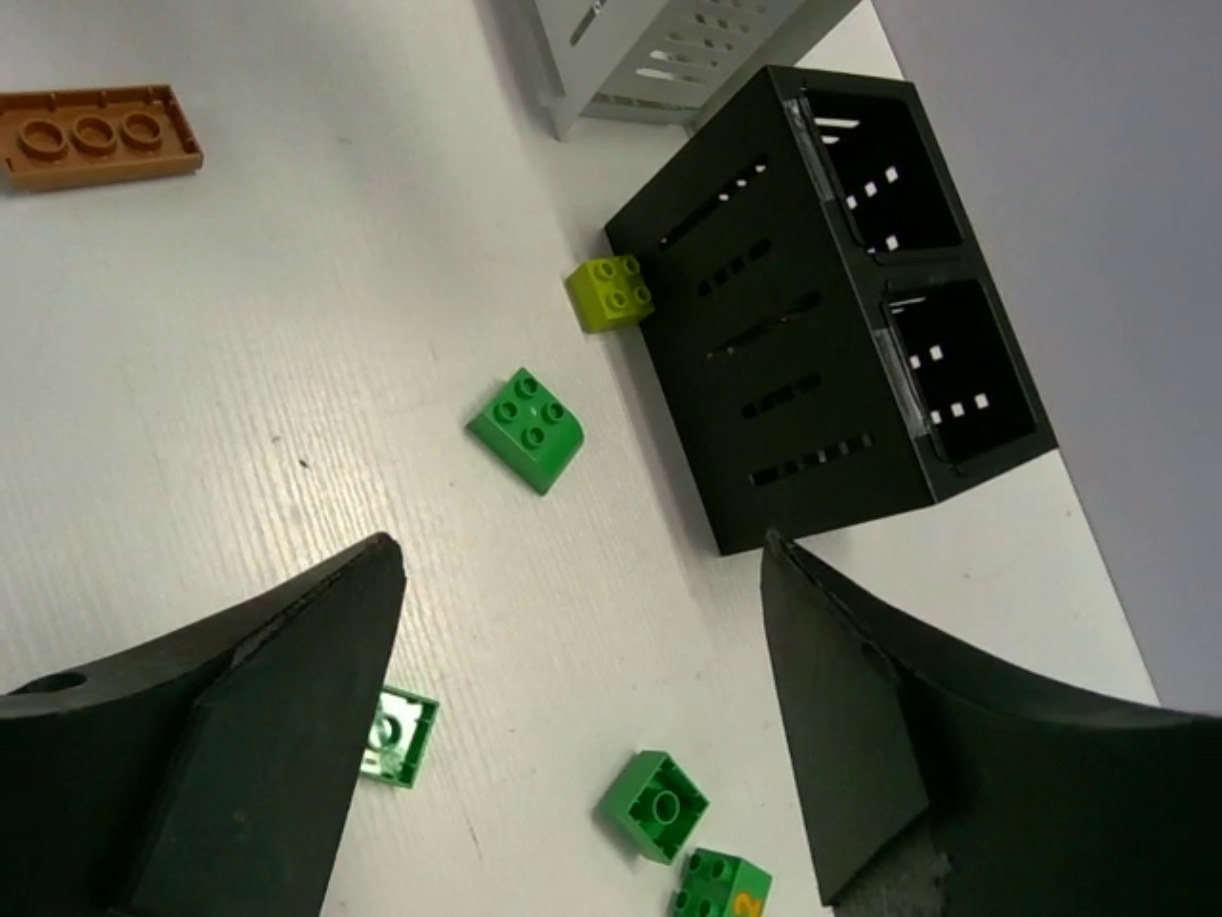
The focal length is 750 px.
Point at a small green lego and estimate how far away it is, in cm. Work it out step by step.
Location: (652, 801)
Edge pixels: (623, 774), (687, 837)
Size in the image = sqrt((687 - 623)**2 + (837 - 774)**2) = 90 px
True size ~ 3.7 cm
Depth = focal length * true size / size in the image = 750 * 3.7 / 90 = 30.8 cm
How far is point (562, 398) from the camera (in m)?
0.362
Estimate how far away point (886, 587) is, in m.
0.450
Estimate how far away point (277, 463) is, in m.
0.287
